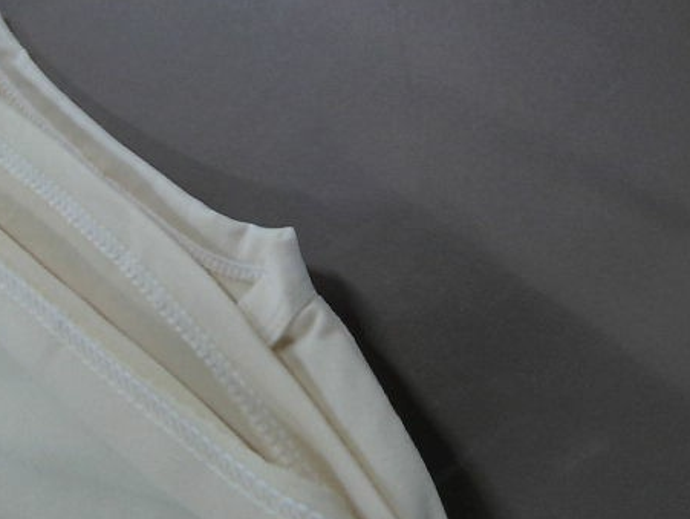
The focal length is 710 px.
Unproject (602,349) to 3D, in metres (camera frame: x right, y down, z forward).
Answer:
(0.066, 0.023, 0.183)

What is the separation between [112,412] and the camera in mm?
195

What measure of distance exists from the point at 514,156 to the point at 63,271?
135 millimetres

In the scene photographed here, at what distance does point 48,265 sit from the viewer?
0.702 ft

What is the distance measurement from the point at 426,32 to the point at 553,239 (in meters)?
0.07

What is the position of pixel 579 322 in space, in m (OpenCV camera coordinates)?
(0.061, 0.016, 0.185)

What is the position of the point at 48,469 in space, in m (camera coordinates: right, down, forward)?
(-0.091, 0.064, 0.222)

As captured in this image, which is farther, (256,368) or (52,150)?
(52,150)

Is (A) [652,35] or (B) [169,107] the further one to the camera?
(B) [169,107]

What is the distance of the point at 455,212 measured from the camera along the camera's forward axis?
197mm

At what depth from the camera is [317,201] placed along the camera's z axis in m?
0.21

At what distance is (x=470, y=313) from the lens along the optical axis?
0.20 metres

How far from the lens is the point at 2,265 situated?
21.1cm

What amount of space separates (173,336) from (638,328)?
122 mm

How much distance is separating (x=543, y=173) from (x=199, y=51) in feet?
0.38

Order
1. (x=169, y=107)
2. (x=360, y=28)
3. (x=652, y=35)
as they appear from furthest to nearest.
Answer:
1. (x=169, y=107)
2. (x=360, y=28)
3. (x=652, y=35)

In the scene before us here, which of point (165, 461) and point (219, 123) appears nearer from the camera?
point (165, 461)

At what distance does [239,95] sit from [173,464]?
0.11 m

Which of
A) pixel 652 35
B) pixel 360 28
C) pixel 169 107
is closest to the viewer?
pixel 652 35

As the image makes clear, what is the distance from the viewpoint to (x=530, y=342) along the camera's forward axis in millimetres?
189

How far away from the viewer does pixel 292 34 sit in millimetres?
214

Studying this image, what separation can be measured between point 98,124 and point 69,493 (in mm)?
118

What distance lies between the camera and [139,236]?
0.20 m
